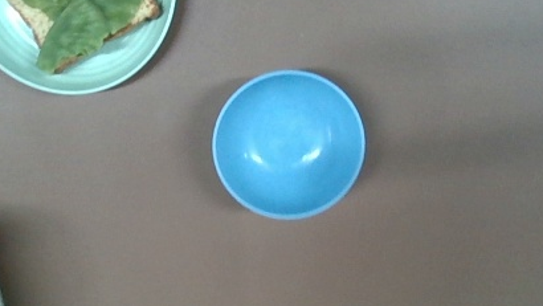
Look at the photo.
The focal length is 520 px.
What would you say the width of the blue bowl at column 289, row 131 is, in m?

0.136m.

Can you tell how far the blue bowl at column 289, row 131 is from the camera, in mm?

501mm.

